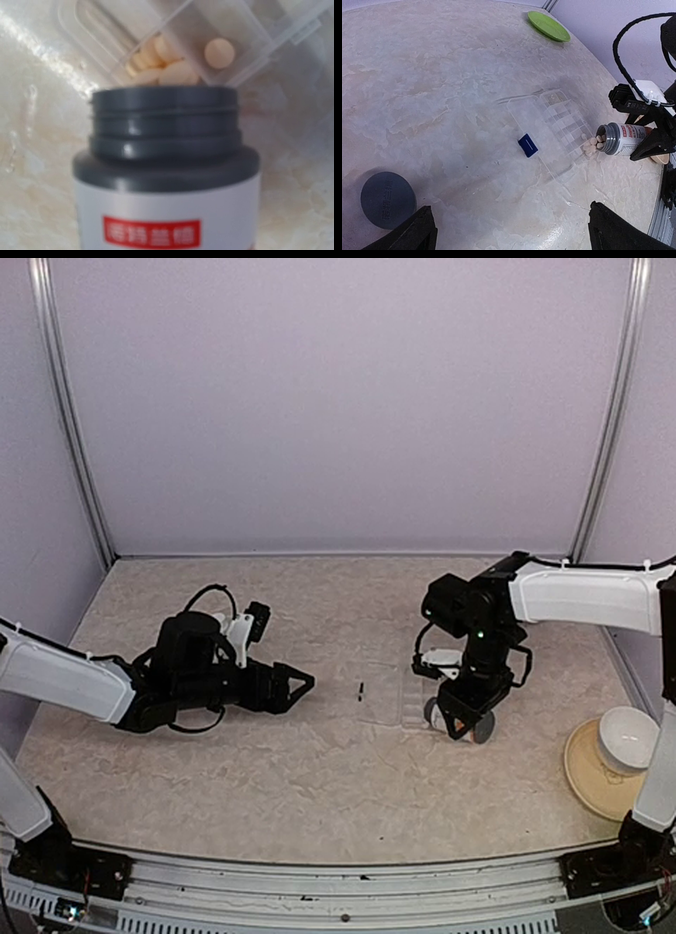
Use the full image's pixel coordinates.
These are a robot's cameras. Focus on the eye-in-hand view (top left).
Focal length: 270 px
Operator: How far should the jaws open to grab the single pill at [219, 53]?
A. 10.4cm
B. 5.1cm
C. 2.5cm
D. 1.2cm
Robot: D
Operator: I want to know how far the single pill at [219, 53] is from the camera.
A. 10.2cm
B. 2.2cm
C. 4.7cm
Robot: A
